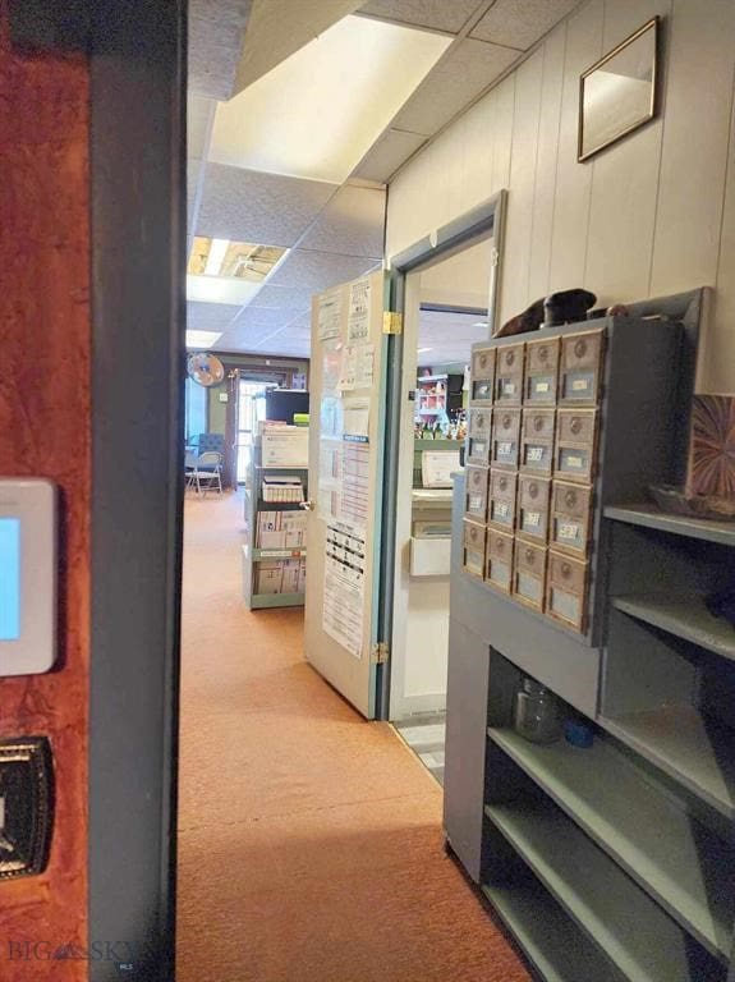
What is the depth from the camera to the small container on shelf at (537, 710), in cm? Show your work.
Edge pixels: (533, 680), (533, 742)
Real size across the line of sight ≈ 16.9 cm
Size in the image = 742 - 680 = 62 px
Focal length ≈ 620 px
Distance = focal length · real size / size in the image = 620 · 16.9 / 62 = 169.0 cm
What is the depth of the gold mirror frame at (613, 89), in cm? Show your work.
Edge pixels: (659, 17), (578, 163)
Real size across the line of sight ≈ 39.0 cm
Size in the image = √((659 - 578)² + (163 - 17)²) = 167 px
Distance = focal length · real size / size in the image = 620 · 39.0 / 167 = 144.8 cm
